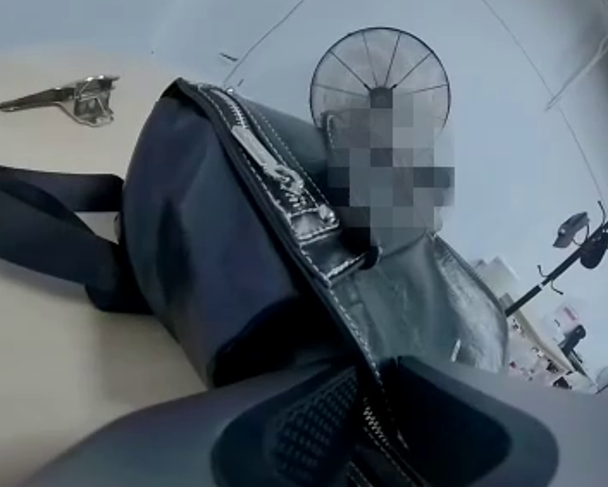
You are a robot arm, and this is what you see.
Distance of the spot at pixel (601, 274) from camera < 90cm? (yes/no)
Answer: No.
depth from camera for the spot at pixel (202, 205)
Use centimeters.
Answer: ~11.6cm.
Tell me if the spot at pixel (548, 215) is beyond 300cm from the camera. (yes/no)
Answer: No.
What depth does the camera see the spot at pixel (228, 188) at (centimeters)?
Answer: ~11.2cm.
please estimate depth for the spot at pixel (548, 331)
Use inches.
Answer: ~85.9in.
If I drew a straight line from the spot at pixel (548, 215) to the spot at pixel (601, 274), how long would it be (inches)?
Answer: ~59.9in.
